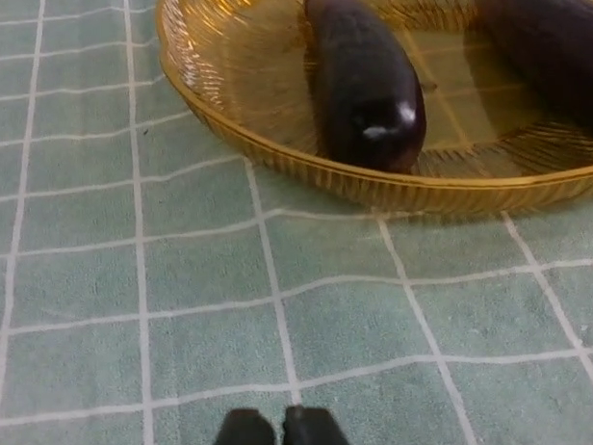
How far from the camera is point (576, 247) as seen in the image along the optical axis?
1.057 ft

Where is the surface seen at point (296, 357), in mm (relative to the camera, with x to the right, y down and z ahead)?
(0, 44, 281)

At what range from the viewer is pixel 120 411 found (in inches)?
10.49

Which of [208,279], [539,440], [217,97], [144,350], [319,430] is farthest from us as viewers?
[217,97]

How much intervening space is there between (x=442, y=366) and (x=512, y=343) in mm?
27

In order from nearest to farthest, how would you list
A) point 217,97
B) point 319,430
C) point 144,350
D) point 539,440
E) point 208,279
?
point 319,430, point 539,440, point 144,350, point 208,279, point 217,97

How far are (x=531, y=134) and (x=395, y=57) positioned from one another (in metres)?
0.07

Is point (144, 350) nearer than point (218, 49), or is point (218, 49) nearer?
point (144, 350)

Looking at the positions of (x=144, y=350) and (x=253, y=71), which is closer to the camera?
(x=144, y=350)

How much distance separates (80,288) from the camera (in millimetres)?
310

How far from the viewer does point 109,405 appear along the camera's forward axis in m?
0.27

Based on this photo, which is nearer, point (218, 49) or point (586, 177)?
point (586, 177)

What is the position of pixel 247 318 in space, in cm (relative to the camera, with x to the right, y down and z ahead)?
(-1.7, 3.3, 29.6)

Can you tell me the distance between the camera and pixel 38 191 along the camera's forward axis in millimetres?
356

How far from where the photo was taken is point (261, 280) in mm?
310

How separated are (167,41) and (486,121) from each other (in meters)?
0.14

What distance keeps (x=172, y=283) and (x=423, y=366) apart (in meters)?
0.09

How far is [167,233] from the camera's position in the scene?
0.33m

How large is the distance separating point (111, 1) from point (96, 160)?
5.79 inches

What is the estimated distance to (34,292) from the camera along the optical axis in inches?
12.14

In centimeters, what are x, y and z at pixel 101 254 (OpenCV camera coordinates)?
(-7.3, 1.2, 32.3)

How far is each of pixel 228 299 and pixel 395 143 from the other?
86mm

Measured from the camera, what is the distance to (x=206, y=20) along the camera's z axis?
0.42 m
